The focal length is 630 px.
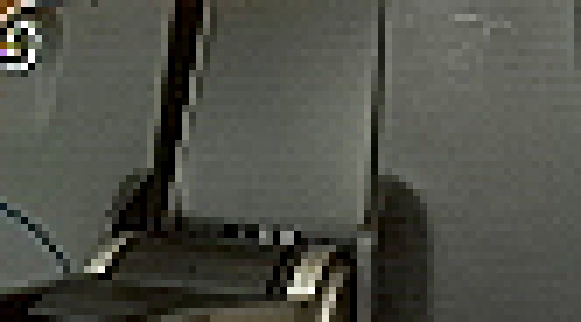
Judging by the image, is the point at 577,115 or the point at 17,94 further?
the point at 17,94

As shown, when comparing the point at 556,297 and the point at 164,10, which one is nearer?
the point at 556,297

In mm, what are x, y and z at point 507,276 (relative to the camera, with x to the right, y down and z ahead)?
(136, 73, 418)

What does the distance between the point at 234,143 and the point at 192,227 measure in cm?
8.1

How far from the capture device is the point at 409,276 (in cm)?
43.0

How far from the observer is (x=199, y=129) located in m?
0.562

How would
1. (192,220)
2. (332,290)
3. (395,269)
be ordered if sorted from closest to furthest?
(332,290)
(395,269)
(192,220)

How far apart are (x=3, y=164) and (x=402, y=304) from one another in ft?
1.345

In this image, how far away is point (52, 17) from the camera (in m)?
0.613

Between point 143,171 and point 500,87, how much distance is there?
28.9cm

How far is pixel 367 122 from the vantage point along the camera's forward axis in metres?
0.506

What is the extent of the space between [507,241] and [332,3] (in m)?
0.253

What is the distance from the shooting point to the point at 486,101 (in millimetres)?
445

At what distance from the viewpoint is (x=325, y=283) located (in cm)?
37.7

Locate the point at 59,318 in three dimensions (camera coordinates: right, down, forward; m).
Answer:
(-0.114, 0.078, 0.302)

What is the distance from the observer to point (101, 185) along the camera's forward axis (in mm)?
550

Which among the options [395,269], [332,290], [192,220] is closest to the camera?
[332,290]

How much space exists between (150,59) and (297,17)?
13.6 cm

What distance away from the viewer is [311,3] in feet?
1.848

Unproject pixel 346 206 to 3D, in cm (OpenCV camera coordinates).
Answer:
(4.2, 3.5, 49.1)

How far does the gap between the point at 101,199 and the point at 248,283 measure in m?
0.222

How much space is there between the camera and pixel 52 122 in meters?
0.589
